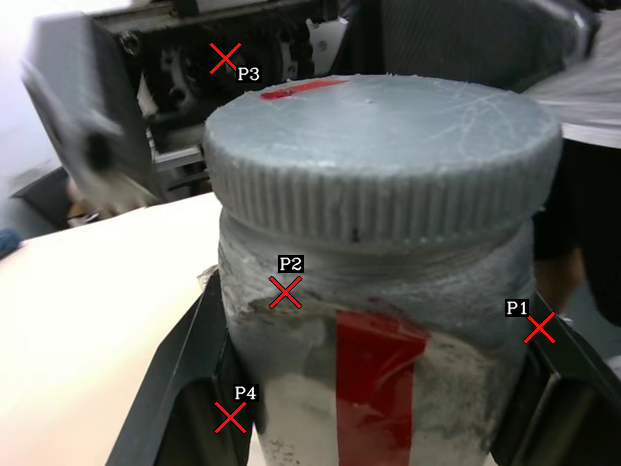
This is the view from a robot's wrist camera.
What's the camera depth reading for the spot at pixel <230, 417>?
63 mm

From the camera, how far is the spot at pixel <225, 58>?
103 mm

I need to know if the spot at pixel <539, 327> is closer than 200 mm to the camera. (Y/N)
Y

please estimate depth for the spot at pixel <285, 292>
54 mm

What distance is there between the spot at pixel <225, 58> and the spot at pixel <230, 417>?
88 mm

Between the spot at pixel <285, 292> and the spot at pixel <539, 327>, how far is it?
43 mm

